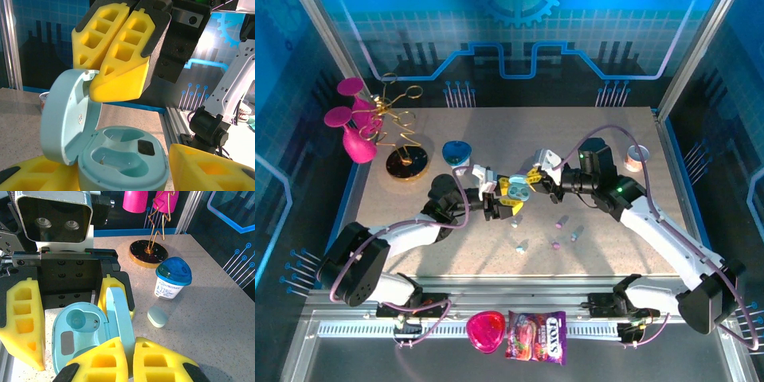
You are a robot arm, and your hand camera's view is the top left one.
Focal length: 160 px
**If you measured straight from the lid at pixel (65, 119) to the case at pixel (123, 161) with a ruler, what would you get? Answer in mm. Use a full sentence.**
A straight line from the lid at pixel (65, 119) to the case at pixel (123, 161) would be 34 millimetres long.

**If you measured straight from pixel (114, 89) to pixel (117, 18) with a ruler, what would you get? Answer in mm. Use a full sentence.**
A straight line from pixel (114, 89) to pixel (117, 18) would be 47 millimetres long.

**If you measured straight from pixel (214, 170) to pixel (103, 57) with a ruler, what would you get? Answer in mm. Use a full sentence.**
A straight line from pixel (214, 170) to pixel (103, 57) would be 81 millimetres long.

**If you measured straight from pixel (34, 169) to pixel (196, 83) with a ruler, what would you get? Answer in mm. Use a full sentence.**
A straight line from pixel (34, 169) to pixel (196, 83) would be 723 millimetres long.

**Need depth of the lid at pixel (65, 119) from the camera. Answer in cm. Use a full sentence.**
The estimated depth of the lid at pixel (65, 119) from the camera is 5.9 centimetres.

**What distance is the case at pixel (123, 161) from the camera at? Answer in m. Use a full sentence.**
In this image, the depth of the case at pixel (123, 161) is roughly 0.073 metres.

